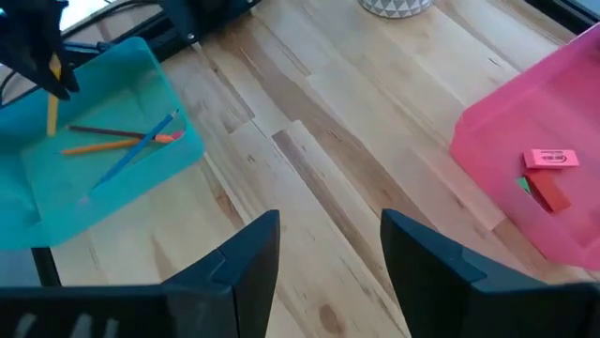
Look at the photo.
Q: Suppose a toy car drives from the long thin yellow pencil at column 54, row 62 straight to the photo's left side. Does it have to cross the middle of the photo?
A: no
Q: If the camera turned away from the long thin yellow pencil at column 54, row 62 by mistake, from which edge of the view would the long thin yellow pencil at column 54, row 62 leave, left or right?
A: left
